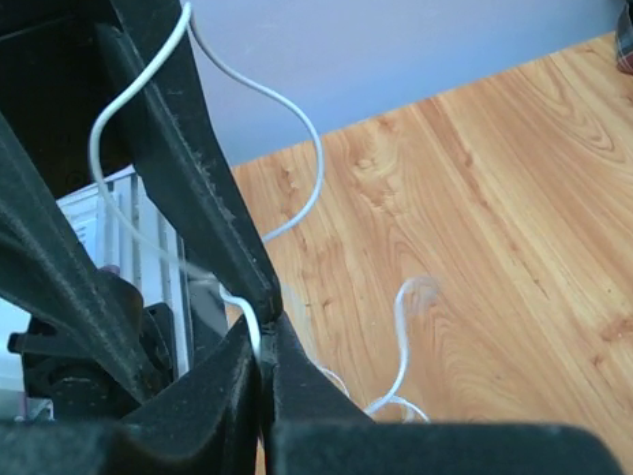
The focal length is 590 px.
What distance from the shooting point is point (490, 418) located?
0.406m

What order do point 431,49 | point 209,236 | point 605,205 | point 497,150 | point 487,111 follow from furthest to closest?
1. point 431,49
2. point 487,111
3. point 497,150
4. point 605,205
5. point 209,236

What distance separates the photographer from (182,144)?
0.129m

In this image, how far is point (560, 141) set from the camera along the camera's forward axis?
55.6 centimetres

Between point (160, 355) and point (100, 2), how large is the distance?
399 mm

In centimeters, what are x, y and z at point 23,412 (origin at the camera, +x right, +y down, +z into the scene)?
(-25.4, 15.2, 49.3)

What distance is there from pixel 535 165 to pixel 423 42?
196 millimetres

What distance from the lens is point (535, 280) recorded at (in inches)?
18.39

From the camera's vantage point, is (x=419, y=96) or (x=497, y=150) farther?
(x=419, y=96)

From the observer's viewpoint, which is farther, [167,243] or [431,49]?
[431,49]

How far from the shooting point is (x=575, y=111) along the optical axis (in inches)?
22.68

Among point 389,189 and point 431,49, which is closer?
point 389,189

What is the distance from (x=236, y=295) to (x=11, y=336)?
0.265m

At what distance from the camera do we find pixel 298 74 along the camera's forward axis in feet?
2.088

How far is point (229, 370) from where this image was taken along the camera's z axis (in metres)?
0.100

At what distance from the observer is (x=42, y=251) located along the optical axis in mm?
112

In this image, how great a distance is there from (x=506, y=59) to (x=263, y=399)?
2.195 ft

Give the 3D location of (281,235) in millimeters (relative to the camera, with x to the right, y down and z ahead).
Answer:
(-34, -2, 564)

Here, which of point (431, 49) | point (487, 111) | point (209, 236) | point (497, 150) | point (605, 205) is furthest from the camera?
point (431, 49)

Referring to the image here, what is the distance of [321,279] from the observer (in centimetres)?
51.9

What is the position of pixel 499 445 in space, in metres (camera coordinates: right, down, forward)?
(0.010, 0.012, 0.033)

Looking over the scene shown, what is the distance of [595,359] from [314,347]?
205mm
